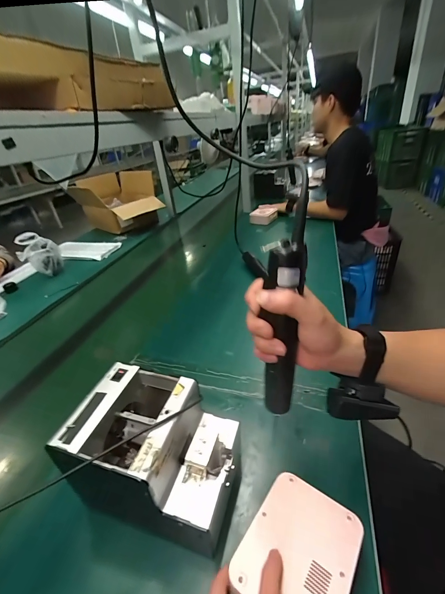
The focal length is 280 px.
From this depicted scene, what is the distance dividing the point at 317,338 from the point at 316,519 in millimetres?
201

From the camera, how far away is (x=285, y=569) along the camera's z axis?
262mm

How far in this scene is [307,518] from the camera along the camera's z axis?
0.300m

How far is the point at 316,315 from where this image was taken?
0.265 metres

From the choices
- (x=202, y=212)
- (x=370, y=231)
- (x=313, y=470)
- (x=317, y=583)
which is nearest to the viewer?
(x=317, y=583)

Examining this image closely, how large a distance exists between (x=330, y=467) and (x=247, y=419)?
0.135 meters

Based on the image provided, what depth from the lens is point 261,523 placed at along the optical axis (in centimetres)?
29.5

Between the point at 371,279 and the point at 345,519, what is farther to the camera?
the point at 371,279

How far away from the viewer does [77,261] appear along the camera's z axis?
44.76 inches

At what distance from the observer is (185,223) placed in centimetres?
193.0

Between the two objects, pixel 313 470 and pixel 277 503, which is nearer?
pixel 277 503

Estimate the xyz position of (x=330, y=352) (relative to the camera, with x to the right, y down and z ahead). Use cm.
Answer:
(11.2, 5.7, 28.5)

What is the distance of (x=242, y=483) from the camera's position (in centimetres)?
37.8

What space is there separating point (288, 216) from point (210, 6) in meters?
0.882

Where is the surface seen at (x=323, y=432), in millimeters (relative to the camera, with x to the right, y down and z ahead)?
(158, 213, 433)

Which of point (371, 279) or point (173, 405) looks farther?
point (371, 279)

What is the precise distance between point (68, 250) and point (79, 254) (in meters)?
0.076

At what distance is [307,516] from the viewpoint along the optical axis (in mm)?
302

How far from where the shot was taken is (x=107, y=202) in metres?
1.621

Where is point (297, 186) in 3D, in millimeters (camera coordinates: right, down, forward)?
(473, -695, 1736)

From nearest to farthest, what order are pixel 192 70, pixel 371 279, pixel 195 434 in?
1. pixel 195 434
2. pixel 192 70
3. pixel 371 279

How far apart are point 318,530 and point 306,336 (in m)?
0.206

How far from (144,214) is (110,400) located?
4.045ft
